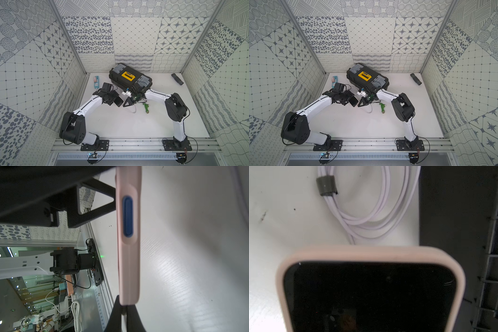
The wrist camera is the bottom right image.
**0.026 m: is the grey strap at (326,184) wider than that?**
no

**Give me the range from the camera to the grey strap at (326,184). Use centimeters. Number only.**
13.9

